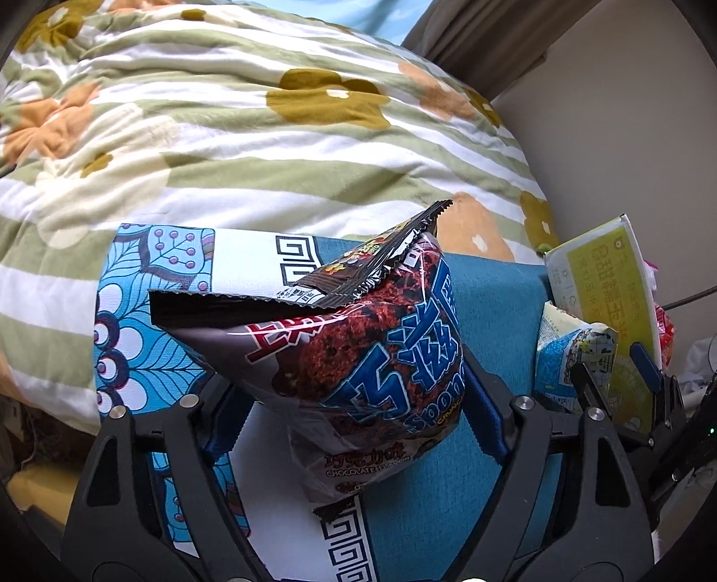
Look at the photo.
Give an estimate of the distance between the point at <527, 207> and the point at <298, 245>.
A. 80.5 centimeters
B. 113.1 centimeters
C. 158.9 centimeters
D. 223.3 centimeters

A.

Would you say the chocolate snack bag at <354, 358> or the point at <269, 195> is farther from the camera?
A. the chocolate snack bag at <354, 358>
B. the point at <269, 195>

B.

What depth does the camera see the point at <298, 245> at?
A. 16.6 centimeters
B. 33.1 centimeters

A.

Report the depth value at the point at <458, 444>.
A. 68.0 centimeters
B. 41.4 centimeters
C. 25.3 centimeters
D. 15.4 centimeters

D.

